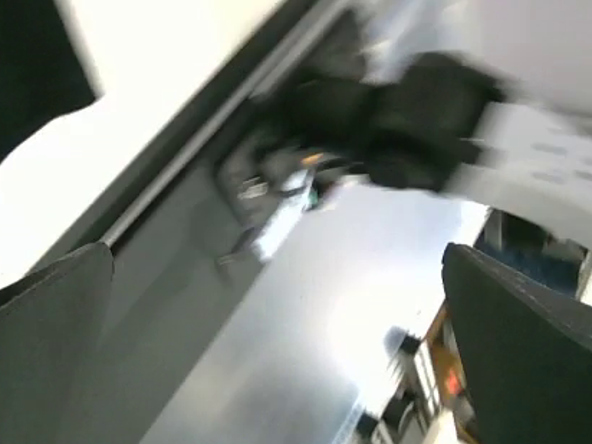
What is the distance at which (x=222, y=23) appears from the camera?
14.03 inches

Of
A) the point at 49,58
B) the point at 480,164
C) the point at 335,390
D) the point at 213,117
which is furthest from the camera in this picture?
the point at 335,390

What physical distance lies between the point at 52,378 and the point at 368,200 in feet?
1.639

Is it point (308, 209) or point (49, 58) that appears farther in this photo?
point (308, 209)

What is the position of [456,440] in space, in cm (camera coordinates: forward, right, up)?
(99.5, 27.6, -37.5)

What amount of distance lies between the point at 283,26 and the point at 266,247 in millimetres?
175

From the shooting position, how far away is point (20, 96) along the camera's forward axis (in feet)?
0.827

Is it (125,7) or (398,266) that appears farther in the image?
(398,266)

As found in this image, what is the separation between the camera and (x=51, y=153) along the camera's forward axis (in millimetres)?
284

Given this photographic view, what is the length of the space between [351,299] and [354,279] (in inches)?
0.95

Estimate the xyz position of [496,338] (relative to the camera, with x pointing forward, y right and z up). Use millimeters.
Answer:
(114, 40, -23)

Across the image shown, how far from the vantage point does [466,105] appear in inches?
13.78

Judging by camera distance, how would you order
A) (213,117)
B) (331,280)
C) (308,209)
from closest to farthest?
(213,117) → (308,209) → (331,280)

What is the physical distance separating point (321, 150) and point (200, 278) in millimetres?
136

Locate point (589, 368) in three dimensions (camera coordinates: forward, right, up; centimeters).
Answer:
(8.0, 4.1, -2.0)

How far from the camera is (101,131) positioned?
30.6 cm

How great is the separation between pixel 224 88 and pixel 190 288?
142 millimetres

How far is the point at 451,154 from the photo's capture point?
0.338 meters

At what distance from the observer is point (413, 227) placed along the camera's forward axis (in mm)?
717

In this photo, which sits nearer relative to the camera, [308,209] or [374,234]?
[308,209]

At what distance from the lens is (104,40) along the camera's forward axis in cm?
28.9

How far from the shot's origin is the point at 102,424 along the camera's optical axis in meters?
0.369

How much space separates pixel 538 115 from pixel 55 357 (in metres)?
0.324
